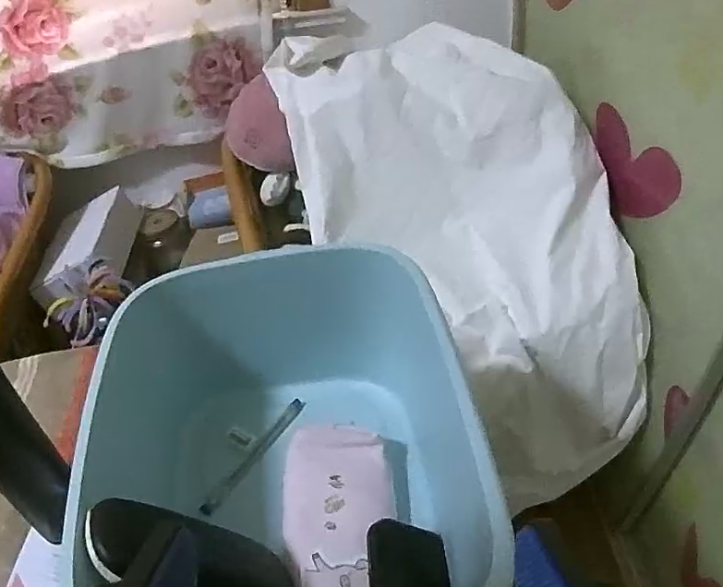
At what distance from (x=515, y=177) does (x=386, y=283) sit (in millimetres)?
431

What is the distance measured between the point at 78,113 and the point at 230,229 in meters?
0.427

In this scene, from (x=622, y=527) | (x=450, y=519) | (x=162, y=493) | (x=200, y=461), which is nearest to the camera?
(x=450, y=519)

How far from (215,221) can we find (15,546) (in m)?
0.763

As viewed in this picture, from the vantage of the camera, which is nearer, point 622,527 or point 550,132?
point 550,132

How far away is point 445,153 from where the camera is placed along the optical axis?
2.673 feet

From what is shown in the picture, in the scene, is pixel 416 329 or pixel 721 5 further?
pixel 721 5

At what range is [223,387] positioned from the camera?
20.86 inches

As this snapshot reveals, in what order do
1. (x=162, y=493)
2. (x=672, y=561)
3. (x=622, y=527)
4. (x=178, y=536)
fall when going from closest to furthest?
1. (x=178, y=536)
2. (x=162, y=493)
3. (x=672, y=561)
4. (x=622, y=527)

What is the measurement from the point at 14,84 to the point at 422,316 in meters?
1.035

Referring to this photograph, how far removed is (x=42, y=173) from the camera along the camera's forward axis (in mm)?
959

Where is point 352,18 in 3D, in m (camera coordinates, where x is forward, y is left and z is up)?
(1.044, 0.017, 0.552)

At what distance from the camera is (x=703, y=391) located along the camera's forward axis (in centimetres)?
68.6

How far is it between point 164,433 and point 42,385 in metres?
0.251

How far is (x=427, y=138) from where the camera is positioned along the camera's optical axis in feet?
2.669

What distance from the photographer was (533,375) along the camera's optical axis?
751 mm

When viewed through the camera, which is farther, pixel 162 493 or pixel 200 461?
pixel 200 461

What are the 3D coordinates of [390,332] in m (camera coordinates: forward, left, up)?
(0.498, -0.025, -0.034)

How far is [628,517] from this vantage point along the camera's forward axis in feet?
3.032

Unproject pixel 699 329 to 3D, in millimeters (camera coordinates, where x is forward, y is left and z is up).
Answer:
(678, -460, -34)

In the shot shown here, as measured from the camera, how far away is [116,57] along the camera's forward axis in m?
0.982

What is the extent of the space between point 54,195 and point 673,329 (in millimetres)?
1199

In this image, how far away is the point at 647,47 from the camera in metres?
0.679
